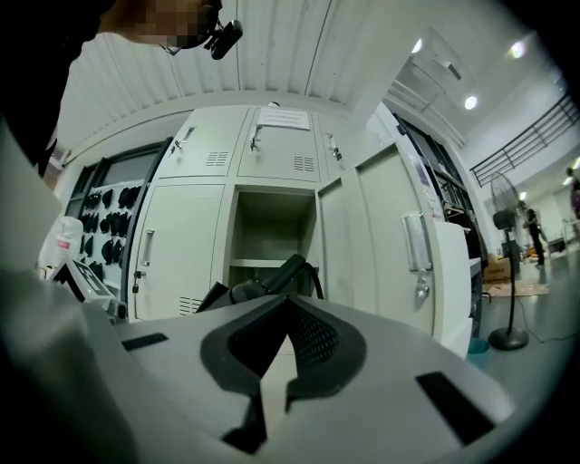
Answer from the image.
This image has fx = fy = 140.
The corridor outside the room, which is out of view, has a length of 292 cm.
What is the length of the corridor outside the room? The corridor outside the room is 292 cm long.
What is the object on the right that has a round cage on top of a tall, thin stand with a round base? It is a standing electric fan.
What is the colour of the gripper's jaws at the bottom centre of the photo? Black
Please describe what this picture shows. The picture is a wide-angle view from a gripper facing a pale metal cabinet with an open compartment, with part of a person at the upper left and a larger indoor space on the right.
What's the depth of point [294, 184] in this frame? 15.6in
